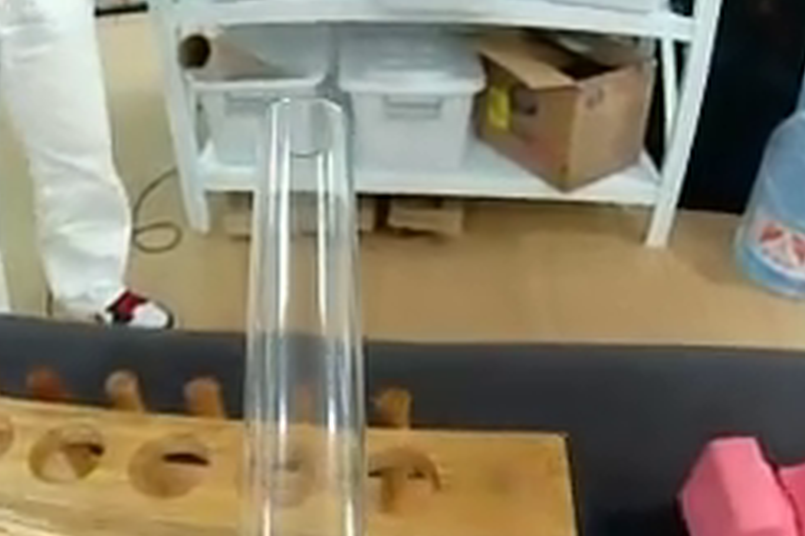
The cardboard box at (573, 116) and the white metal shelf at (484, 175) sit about 10 inches from each other.
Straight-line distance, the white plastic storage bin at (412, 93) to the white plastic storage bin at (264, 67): 14 inches.
